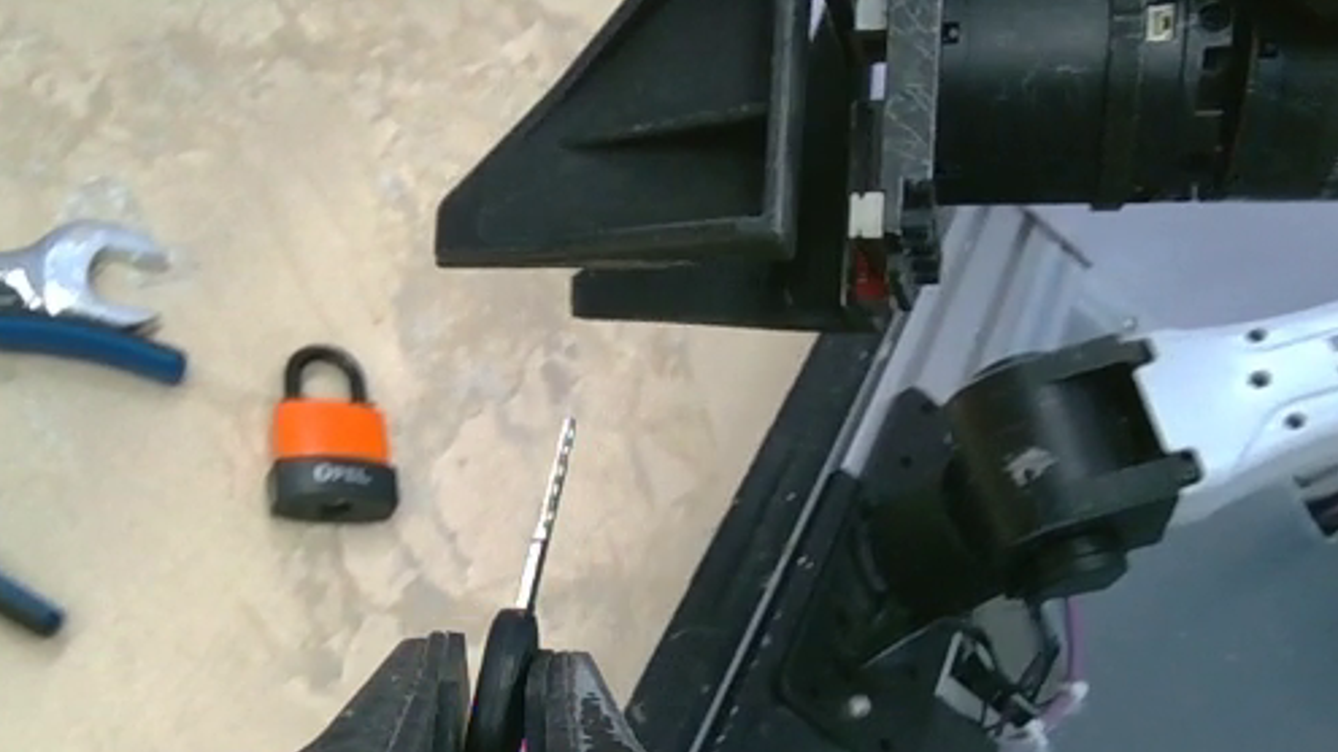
**Suppose the padlock at (331, 482) gets flicked horizontally so it leaves the picture as soon as possible. Does it go right or left?**
left

**Does the padlock at (331, 482) lie within pixel columns width / 2 to width?**
no

